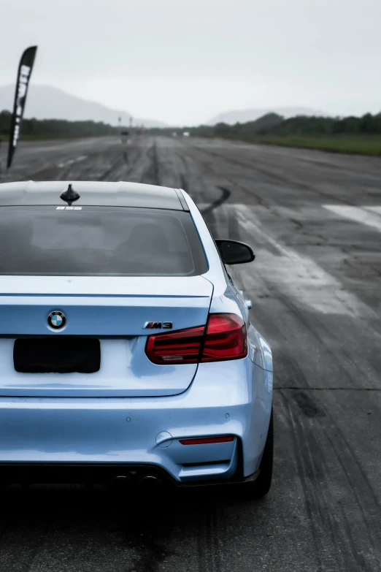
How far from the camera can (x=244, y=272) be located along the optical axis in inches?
436

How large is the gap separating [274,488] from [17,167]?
28.2 metres

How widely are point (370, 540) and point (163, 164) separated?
102 feet

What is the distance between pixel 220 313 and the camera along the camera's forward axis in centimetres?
361

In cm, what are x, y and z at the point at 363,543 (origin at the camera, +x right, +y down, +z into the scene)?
(76, 112, 376)

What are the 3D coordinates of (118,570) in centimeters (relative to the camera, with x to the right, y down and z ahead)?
(-29, 115, 348)

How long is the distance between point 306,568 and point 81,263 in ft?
5.45

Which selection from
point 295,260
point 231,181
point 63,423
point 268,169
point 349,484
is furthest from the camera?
point 268,169

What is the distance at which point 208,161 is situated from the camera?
38.8 meters

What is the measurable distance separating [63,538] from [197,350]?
1.06 meters

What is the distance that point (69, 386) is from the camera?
344 cm

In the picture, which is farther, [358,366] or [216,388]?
[358,366]

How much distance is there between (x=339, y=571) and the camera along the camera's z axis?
351 cm

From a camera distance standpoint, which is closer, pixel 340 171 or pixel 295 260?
pixel 295 260

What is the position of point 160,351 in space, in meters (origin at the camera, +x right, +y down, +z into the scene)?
(-0.12, 0.26, 3.48)

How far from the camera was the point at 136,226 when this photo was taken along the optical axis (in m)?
4.36

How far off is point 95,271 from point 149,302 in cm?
49

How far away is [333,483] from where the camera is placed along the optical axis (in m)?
4.43

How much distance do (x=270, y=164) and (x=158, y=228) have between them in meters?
33.7

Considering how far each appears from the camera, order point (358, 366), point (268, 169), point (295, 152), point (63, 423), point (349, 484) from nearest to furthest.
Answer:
1. point (63, 423)
2. point (349, 484)
3. point (358, 366)
4. point (268, 169)
5. point (295, 152)

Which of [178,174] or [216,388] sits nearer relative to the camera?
[216,388]

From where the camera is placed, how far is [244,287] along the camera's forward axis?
32.6ft

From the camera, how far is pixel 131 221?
440 centimetres
